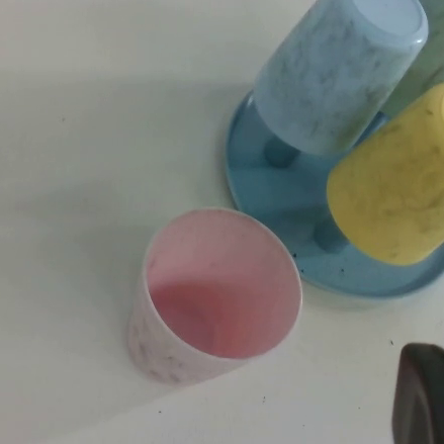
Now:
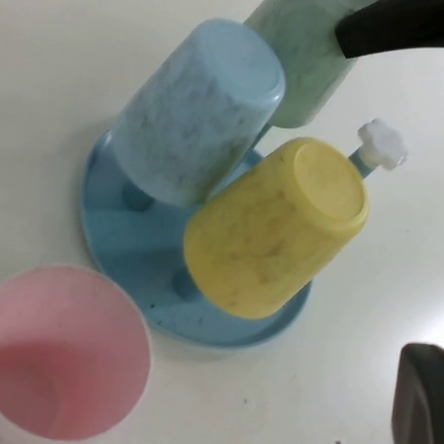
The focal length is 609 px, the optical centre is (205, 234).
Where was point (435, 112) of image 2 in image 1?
out of view
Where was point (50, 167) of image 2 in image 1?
[196, 130]
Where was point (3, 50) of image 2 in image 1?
[151, 24]
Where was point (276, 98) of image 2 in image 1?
[418, 42]
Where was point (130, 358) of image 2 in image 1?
[281, 293]
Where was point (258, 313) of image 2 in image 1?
[405, 256]
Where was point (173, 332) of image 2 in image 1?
[317, 281]
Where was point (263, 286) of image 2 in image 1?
[410, 228]
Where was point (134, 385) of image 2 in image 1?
[285, 317]
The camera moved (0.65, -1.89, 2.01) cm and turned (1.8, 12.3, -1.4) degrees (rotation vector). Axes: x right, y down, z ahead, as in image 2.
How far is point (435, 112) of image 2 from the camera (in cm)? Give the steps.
Same point in image 1: out of view, so can't triangulate
Depth ≈ 76.1 cm
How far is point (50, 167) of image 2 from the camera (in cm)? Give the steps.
Same point in image 1: (196, 130)
Lens distortion: small
Without the rotation = (196, 130) rotated by (-1.8, -12.3, 1.4) degrees = (66, 145)
Shift in y = 145 - 167 = -22 px
Pixels from centre = 145 - 234 = -89 px
Depth = (focal length × move down - pixels from centre × move ahead) / shift = (609 × (-1.89) - (-89) × 2.01) / (-22) = (-1151.01 - (-178.89)) / (-22) = -972.12 / (-22) = 44.2 cm
